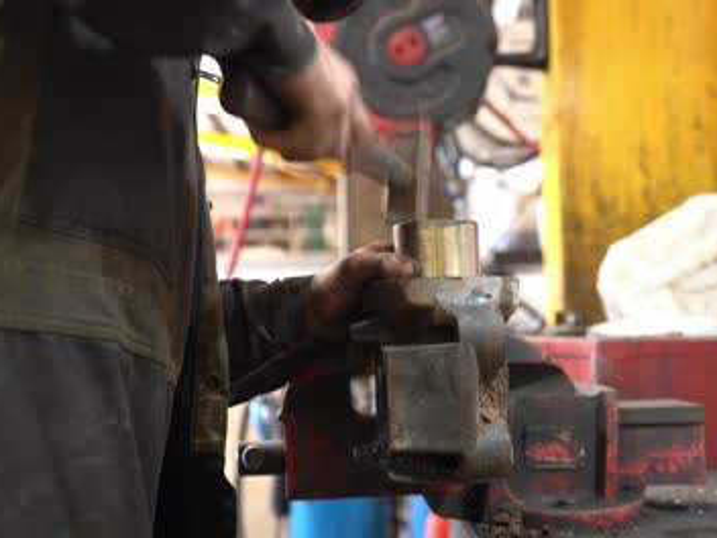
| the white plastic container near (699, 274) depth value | 1609 mm. |
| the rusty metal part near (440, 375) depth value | 883 mm. |
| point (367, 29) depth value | 1859 mm. |
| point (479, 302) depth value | 935 mm. |
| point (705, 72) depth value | 2090 mm. |
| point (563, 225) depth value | 2095 mm. |
